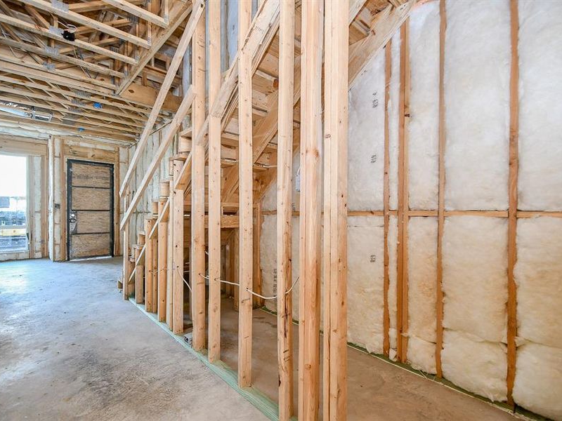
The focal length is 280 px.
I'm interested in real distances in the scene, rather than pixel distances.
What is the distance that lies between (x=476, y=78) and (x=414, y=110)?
48 centimetres

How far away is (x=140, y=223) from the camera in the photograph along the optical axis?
7898 mm

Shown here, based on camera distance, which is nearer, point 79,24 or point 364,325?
point 364,325

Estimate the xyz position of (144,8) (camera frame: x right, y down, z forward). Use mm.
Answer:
(-1847, -2743, 3878)

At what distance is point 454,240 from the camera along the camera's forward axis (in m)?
2.31

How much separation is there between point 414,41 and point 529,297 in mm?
2260

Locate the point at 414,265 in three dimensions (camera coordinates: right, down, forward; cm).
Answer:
(120, 49, 253)

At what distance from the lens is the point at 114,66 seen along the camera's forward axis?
4.61 m

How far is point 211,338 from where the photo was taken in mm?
2619

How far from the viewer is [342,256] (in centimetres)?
155

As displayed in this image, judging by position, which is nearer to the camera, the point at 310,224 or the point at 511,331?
the point at 310,224

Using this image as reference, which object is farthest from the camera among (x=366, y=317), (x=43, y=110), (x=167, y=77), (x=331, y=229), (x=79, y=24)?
(x=43, y=110)

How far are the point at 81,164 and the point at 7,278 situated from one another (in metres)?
3.57

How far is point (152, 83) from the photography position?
17.4 feet

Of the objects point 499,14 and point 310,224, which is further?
point 499,14

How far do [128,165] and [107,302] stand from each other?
5.76 metres

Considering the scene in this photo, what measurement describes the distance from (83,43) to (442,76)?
170 inches

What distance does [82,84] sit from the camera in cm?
474

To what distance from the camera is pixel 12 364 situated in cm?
262

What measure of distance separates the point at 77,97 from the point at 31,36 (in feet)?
5.22

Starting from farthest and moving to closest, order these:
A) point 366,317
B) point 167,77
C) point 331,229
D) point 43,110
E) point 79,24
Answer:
point 43,110 → point 79,24 → point 167,77 → point 366,317 → point 331,229

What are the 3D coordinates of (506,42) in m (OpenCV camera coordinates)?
(1.65, -1.23, 2.06)

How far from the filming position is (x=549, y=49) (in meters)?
1.88
